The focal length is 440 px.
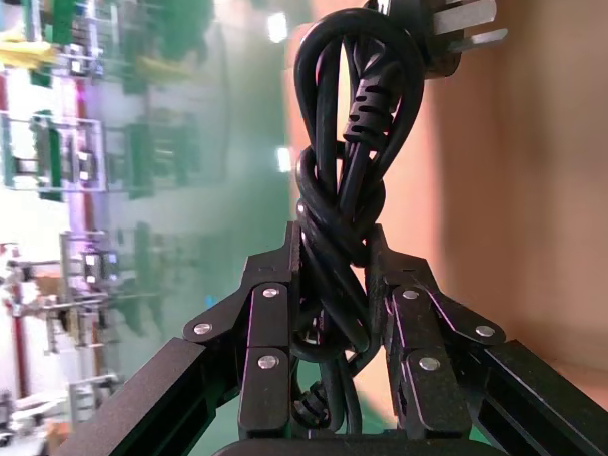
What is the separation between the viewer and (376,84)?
5.53 inches

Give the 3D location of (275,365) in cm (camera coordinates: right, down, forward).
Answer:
(-0.6, 3.0, 9.6)

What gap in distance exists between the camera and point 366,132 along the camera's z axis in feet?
0.468

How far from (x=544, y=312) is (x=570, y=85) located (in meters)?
0.118

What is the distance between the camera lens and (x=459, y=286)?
0.802ft

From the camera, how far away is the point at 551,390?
9.1 cm

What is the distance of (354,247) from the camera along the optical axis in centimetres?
14.8

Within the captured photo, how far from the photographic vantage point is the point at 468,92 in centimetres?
25.0

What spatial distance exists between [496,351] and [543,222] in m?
0.155

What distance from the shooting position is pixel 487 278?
246 millimetres

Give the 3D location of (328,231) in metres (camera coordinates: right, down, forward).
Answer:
(0.008, 0.001, 0.146)

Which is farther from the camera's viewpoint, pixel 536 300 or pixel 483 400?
pixel 536 300

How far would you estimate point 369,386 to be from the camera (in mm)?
351

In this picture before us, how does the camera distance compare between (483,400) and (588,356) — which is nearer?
(483,400)

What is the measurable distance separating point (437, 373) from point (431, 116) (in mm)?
181

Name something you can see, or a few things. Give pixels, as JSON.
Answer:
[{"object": "cord", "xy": [347, 140]}]

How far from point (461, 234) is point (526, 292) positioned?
4.9cm

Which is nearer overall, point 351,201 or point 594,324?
point 351,201
